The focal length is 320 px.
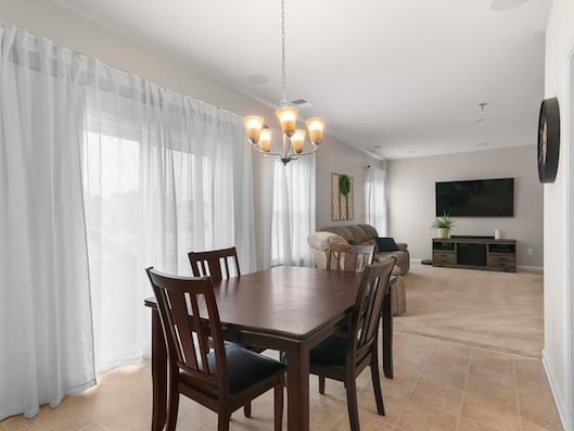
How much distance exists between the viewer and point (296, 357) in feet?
4.25

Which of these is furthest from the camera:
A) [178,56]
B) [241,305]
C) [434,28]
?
[178,56]

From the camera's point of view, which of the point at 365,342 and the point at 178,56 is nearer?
the point at 365,342

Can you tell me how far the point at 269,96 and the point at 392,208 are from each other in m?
5.57

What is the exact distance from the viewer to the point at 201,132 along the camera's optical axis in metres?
3.11

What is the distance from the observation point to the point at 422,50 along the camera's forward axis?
9.27ft

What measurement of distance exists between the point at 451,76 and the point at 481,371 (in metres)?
2.84

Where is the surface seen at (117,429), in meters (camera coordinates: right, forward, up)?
(-0.97, 1.85, -1.23)

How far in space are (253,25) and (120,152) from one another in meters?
1.41

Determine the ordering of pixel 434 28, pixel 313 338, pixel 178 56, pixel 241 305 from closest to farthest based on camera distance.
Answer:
pixel 313 338, pixel 241 305, pixel 434 28, pixel 178 56

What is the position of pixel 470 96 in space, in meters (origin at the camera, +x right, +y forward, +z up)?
(2.27, 3.92, 1.48)

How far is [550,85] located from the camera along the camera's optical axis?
2.18 metres

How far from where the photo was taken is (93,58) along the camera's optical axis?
2.38 m

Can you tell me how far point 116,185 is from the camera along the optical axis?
8.13 feet

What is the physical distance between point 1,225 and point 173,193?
3.85 ft

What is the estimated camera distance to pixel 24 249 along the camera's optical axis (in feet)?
6.34

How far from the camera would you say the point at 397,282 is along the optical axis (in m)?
3.78

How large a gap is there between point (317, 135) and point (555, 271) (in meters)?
1.81

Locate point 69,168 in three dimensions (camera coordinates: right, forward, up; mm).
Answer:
(-1446, 2170, 310)

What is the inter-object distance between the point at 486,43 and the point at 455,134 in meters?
3.33

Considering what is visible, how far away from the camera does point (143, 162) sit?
8.66 feet

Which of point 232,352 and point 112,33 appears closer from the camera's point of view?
point 232,352

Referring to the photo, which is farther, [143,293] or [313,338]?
[143,293]
